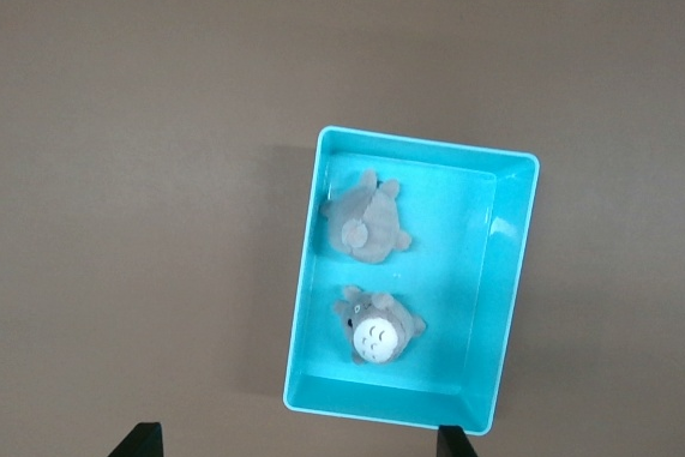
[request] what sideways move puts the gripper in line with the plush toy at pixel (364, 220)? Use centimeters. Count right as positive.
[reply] 5.0
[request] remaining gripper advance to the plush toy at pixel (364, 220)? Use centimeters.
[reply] 38.1
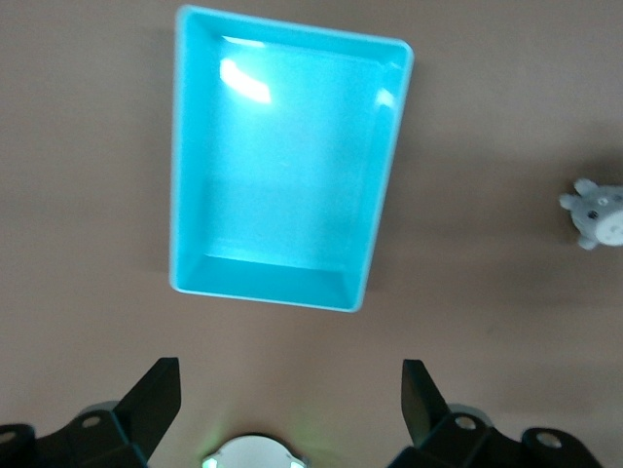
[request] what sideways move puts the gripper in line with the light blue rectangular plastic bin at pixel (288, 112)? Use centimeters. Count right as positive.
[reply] -2.5
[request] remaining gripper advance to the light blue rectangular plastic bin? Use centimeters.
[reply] 35.8
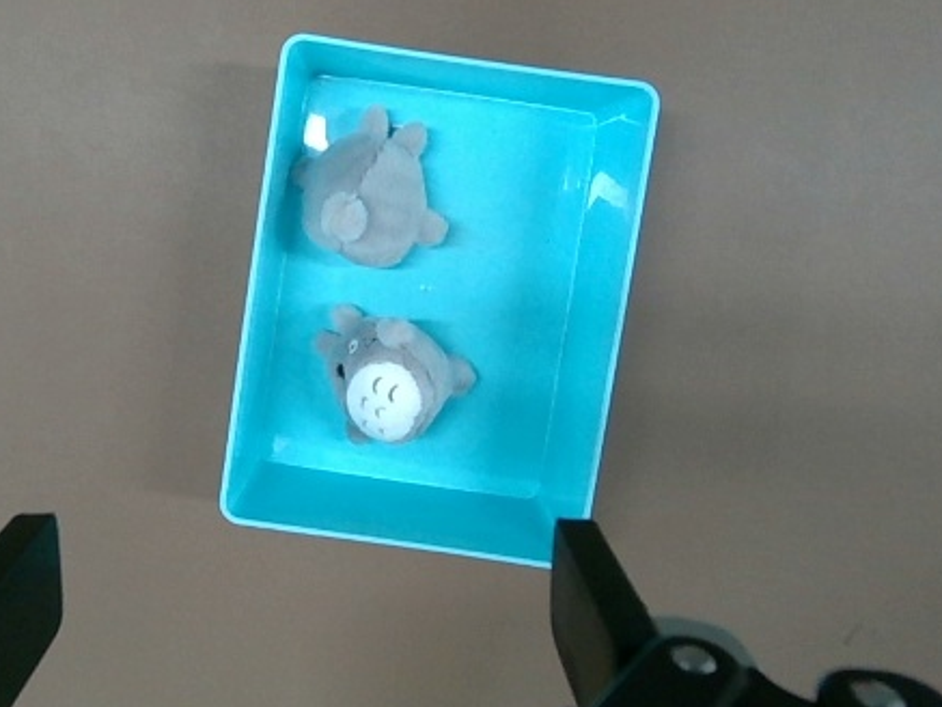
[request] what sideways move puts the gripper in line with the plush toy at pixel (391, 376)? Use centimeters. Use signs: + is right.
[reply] 3.2
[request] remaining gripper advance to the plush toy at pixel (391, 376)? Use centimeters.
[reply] 40.0
